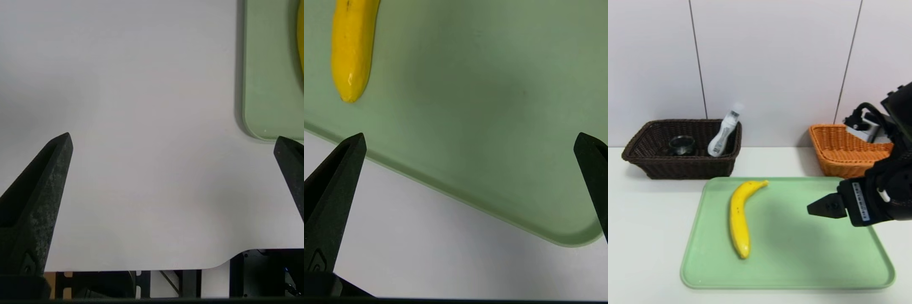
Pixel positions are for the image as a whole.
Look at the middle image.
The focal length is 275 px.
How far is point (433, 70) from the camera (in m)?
0.268
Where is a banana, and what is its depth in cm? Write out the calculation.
Position in the image: (352, 46)
Edge pixels: (331, 47), (372, 52)
Apparent size = √((372 - 331)² + (52 - 47)²) = 41 px
Actual size ≈ 3.8 cm
Depth = focal length · actual size / apparent size = 275 · 3.8 / 41 = 25.5 cm
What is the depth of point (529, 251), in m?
0.258
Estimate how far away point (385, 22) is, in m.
0.277
